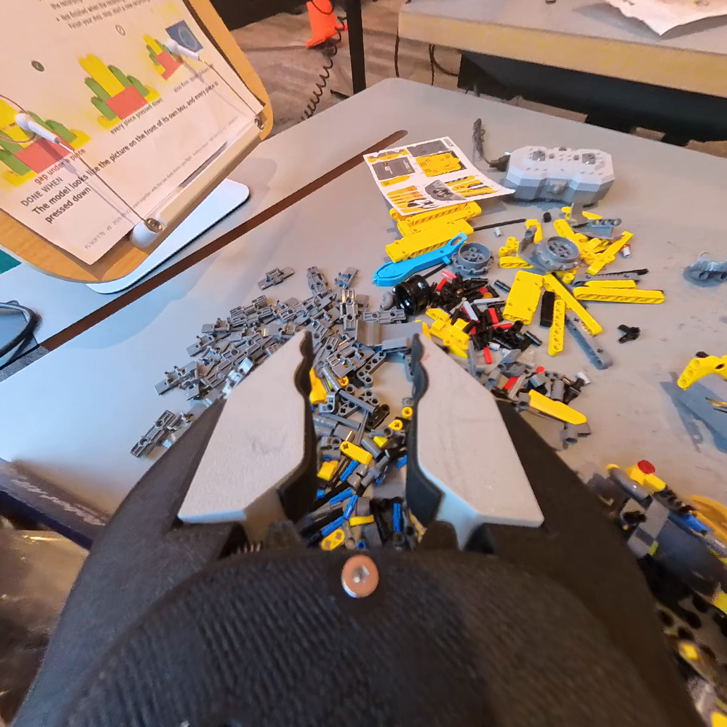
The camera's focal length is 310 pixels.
- camera-nearest of the point at column 20, row 471 and the sticker sheet at column 432, row 175: the point at column 20, row 471
- the black wheel hub at column 411, row 293 camera depth: 26 centimeters
- camera-nearest of the point at column 718, row 594 and the stand at column 118, row 118: the point at column 718, row 594
